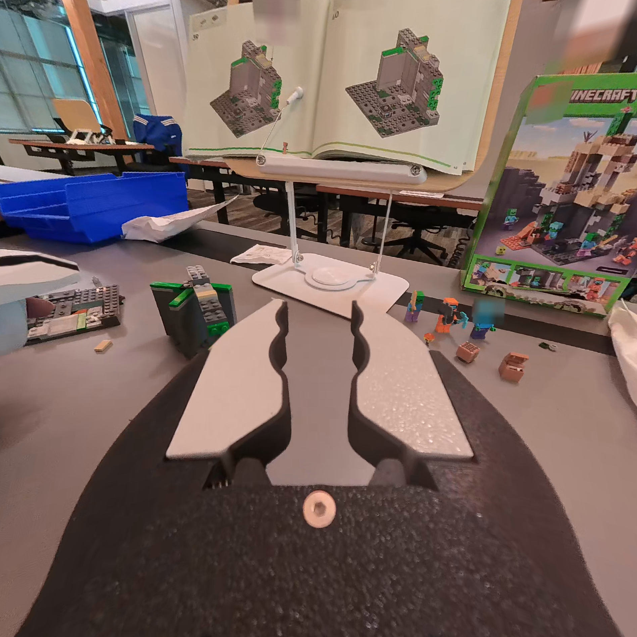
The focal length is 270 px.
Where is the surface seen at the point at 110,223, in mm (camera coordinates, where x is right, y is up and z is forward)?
(-416, 189, 540)

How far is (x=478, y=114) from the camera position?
297 mm

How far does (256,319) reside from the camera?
110 millimetres

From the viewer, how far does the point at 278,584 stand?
4.1 cm

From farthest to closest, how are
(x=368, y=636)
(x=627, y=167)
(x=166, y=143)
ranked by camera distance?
1. (x=166, y=143)
2. (x=627, y=167)
3. (x=368, y=636)

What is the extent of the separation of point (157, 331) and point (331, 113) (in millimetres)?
326

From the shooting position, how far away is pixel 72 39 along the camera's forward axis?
4757mm

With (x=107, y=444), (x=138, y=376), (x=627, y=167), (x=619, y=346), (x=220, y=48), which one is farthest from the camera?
(x=220, y=48)

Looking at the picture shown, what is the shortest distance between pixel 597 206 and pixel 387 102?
292mm

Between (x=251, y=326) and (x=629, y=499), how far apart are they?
278 mm

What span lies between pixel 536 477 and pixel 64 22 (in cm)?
770.1

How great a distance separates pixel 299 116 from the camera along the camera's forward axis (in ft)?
1.10

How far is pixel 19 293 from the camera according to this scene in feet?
0.55

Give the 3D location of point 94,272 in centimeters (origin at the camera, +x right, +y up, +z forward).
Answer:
(-36.9, 7.5, 44.5)

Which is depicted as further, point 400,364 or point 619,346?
point 619,346

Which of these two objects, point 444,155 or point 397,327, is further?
point 444,155

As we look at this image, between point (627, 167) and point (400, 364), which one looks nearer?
point (400, 364)

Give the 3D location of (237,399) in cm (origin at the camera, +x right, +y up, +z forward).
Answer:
(-2.3, -2.3, 7.6)

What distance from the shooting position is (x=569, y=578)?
0.146 feet

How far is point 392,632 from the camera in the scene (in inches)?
1.45

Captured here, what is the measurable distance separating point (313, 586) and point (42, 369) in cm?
34.9

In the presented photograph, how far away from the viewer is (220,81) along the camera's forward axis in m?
0.35

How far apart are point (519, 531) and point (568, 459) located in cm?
22.9
